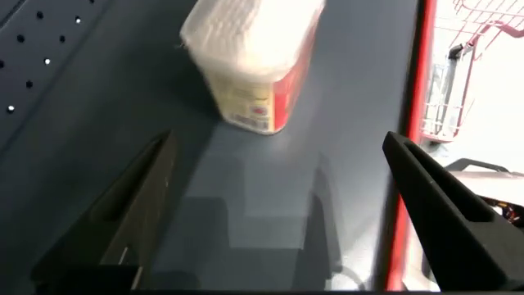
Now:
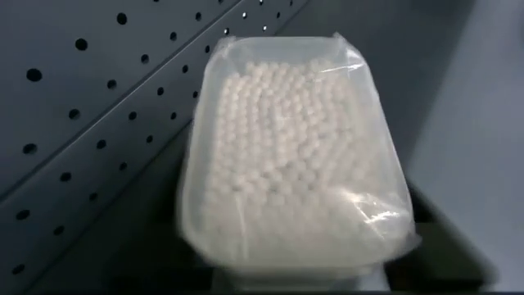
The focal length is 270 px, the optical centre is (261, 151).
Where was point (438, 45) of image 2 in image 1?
out of view
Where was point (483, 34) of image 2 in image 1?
out of view
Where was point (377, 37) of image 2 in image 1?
out of view
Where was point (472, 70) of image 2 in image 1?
out of view
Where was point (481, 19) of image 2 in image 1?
out of view
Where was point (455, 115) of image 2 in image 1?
out of view
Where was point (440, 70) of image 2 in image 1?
out of view
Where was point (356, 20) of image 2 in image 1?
out of view
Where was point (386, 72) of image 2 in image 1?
out of view
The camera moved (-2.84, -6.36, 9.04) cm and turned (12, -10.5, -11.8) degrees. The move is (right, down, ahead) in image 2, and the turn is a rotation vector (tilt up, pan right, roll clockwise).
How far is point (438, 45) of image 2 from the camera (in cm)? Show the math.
In image 1: out of view, so can't triangulate
Estimated depth: about 23.2 cm
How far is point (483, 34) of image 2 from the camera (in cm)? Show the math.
In image 1: out of view, so can't triangulate
Estimated depth: about 23.0 cm
